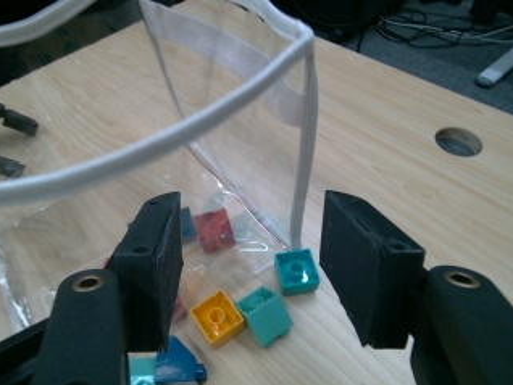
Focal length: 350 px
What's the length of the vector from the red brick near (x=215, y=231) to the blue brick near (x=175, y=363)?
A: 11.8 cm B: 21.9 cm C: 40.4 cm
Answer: A
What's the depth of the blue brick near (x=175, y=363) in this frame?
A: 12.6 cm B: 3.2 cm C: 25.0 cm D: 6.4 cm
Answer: C
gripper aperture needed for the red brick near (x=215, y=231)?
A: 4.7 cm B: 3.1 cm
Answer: B
